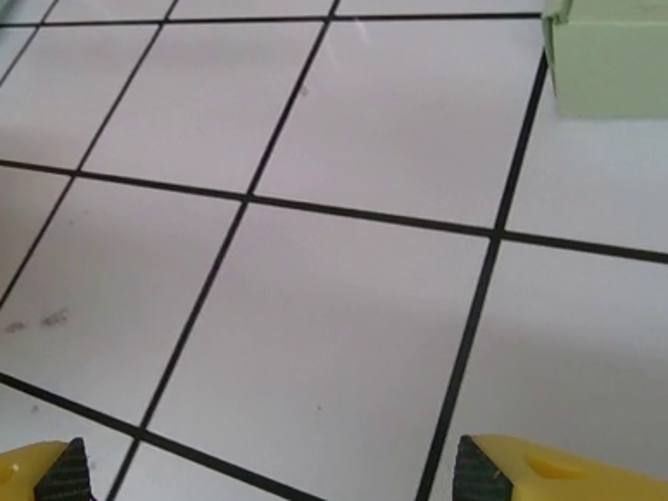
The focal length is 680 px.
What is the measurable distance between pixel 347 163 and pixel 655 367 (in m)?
0.127

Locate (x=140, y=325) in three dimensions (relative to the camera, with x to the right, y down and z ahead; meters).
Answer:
(-0.076, 0.029, 0.261)

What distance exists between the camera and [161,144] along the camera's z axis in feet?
1.012

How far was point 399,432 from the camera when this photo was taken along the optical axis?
0.695 feet

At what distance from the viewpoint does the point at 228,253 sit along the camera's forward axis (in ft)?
0.872

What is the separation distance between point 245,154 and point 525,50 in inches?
4.66

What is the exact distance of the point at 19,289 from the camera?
29.1cm

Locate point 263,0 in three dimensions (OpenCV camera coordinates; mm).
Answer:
(-36, -126, 337)

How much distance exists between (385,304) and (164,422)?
0.287 feet

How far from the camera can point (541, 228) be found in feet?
0.758

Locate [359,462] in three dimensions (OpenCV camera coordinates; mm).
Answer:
(7, 64, 211)

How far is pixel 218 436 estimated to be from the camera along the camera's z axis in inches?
9.00

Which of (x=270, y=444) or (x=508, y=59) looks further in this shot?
(x=508, y=59)

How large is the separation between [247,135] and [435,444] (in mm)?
153

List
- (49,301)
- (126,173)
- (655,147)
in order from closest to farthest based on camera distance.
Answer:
(655,147)
(49,301)
(126,173)

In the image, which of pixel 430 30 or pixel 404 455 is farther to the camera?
pixel 430 30

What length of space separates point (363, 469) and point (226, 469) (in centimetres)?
4.6

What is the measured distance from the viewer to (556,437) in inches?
7.82

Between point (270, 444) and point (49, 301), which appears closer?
point (270, 444)

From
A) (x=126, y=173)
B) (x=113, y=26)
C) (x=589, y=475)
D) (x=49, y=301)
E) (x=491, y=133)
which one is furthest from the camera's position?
(x=113, y=26)

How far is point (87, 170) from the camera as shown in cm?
31.6

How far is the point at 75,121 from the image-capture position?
338mm

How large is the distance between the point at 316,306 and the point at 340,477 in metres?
0.059
